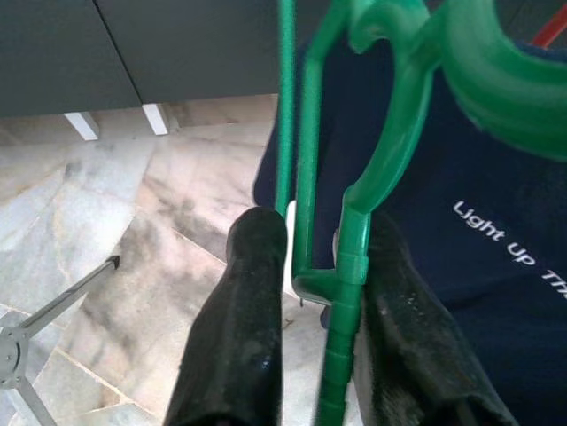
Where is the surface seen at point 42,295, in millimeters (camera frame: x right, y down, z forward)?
(-489, 160, 715)

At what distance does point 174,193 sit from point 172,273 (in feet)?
0.619

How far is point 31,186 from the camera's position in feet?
2.703

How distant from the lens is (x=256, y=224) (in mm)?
85

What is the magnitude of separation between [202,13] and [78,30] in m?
0.173

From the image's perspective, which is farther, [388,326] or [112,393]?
[112,393]

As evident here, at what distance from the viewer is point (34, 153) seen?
2.825 ft

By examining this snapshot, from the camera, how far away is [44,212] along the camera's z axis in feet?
2.619

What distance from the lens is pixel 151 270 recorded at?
73.3cm

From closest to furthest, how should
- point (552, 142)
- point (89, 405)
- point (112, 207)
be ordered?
point (552, 142) < point (89, 405) < point (112, 207)

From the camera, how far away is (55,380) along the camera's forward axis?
64.0 centimetres

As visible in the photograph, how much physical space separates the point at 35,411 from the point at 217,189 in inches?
19.65

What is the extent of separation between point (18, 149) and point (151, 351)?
24.19 inches

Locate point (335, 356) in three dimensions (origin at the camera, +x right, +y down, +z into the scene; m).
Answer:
(0.010, 0.028, 0.071)

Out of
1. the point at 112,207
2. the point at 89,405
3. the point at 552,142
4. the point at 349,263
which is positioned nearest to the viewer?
the point at 552,142

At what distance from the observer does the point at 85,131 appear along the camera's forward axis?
32.88 inches

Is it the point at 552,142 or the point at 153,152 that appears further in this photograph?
the point at 153,152

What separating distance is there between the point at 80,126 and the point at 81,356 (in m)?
0.504

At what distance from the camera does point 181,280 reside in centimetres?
72.4

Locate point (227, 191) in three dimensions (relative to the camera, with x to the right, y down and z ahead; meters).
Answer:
(-0.128, -0.055, 0.810)

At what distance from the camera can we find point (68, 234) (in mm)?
774

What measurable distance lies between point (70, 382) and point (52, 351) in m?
0.071

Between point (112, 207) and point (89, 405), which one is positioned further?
point (112, 207)
